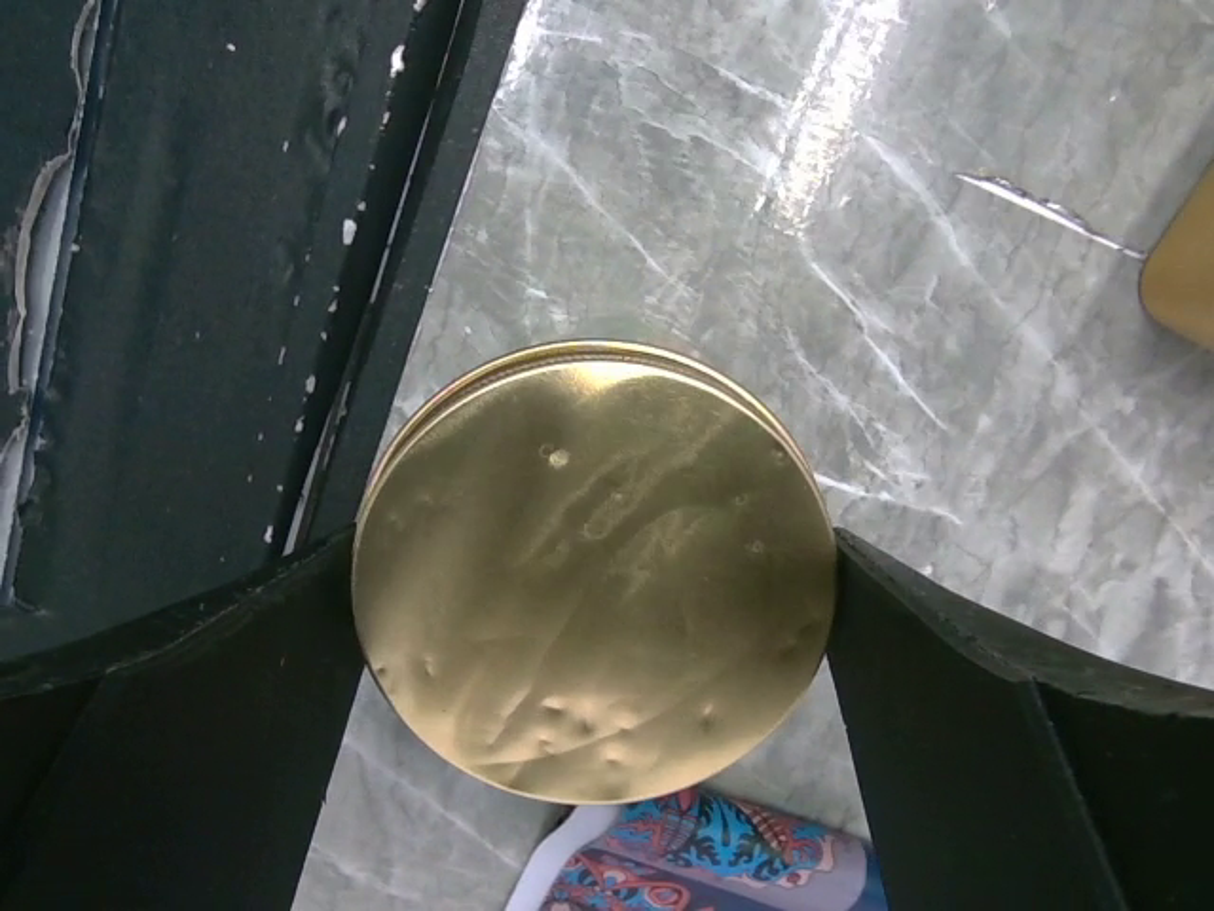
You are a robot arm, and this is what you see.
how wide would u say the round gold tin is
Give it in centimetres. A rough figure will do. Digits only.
8
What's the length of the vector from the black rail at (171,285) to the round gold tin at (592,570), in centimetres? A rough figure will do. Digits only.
13
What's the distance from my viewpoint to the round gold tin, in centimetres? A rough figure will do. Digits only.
11
